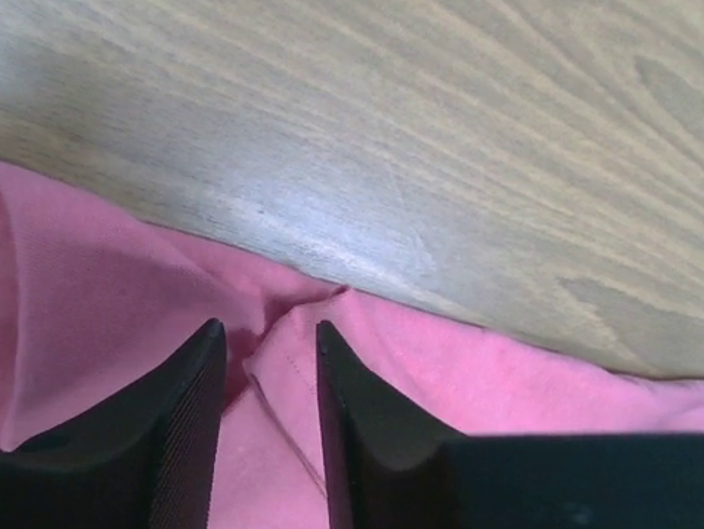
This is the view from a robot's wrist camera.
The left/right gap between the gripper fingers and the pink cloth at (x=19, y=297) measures six centimetres left.
